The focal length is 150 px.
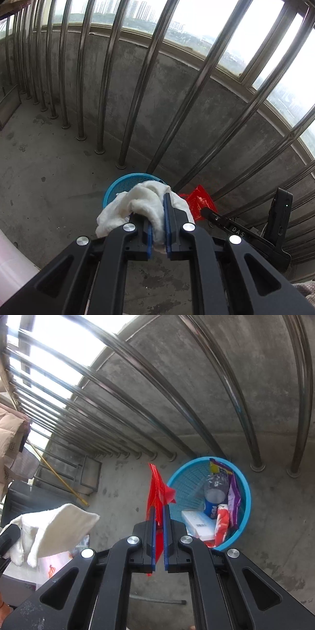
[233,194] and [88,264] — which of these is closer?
[88,264]

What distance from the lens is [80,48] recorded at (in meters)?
0.39

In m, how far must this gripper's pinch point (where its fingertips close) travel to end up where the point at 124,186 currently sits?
0.42

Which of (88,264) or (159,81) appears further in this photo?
(159,81)

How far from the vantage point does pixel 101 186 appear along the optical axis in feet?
2.20

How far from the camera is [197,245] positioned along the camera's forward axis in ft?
0.20

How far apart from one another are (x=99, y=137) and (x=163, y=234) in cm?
68.5

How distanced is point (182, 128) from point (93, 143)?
0.50m

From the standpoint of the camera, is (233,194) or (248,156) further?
(233,194)

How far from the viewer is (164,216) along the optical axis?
0.09 metres

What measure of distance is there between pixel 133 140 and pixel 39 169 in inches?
21.41

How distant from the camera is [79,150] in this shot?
0.74 meters

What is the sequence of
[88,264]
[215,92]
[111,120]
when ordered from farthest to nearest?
[111,120]
[215,92]
[88,264]

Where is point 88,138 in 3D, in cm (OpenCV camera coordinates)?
(-40.1, -11.5, 80.4)

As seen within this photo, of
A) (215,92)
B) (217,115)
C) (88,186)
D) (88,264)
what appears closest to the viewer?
(88,264)

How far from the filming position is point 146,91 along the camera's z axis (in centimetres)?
57.9

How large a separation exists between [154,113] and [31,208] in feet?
2.39

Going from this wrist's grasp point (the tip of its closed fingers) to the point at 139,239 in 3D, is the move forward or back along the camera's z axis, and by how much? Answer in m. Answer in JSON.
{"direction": "back", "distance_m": 0.056}

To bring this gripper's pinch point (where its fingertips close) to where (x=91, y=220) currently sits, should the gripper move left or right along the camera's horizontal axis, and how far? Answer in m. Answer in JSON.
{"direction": "left", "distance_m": 0.284}

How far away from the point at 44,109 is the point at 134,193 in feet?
3.68

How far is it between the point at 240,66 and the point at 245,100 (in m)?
0.13

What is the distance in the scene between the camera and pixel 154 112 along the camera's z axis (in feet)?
2.08

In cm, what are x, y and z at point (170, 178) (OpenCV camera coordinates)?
(7.1, 11.7, 82.8)

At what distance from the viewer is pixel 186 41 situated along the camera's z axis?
393mm

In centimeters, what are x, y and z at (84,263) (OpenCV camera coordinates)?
(-3.4, 4.9, 5.0)

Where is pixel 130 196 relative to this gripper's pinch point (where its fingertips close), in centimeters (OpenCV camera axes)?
(-2.0, -0.8, -1.4)

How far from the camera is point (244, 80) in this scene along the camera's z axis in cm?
42.3
